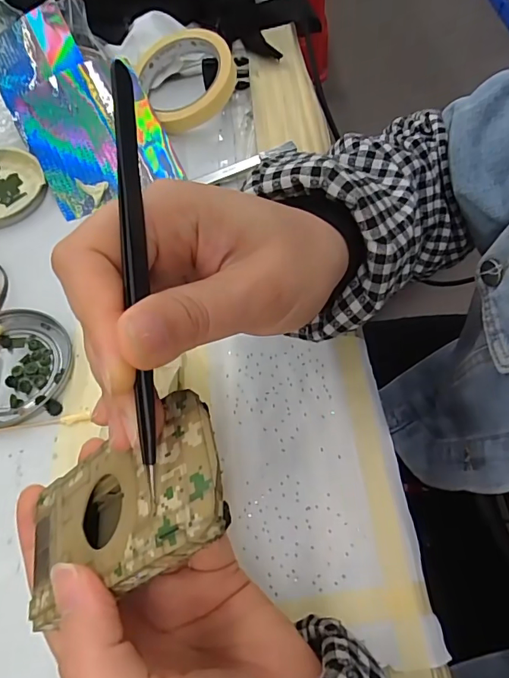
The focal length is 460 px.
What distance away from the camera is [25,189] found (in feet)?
1.228

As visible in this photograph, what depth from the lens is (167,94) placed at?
1.442ft

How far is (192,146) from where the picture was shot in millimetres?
397

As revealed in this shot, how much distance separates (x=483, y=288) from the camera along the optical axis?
0.920 ft

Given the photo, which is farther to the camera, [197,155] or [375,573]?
[197,155]

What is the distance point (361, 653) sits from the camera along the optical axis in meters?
0.171

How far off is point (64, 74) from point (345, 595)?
1.448 ft

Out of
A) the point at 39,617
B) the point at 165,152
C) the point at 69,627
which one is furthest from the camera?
the point at 165,152

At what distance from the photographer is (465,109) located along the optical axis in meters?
0.282

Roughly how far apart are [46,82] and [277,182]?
28.7 cm

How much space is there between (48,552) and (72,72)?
38.3 centimetres

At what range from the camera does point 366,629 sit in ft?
0.749

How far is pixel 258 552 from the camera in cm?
24.9

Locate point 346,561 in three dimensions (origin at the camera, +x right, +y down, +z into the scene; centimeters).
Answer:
(5.0, 11.9, 24.5)

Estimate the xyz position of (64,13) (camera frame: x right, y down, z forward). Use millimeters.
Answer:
(-158, -272, 379)

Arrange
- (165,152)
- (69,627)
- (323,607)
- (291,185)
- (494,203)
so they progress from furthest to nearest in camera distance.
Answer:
(165,152), (494,203), (323,607), (291,185), (69,627)

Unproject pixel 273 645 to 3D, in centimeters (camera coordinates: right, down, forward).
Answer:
(0.8, 11.8, 17.7)

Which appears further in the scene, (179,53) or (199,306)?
(179,53)

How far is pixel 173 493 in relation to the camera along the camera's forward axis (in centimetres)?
14.3

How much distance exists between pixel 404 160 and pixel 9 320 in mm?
281

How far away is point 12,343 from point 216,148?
23.4 centimetres

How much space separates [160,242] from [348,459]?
7.20 inches

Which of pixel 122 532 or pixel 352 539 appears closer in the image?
pixel 122 532
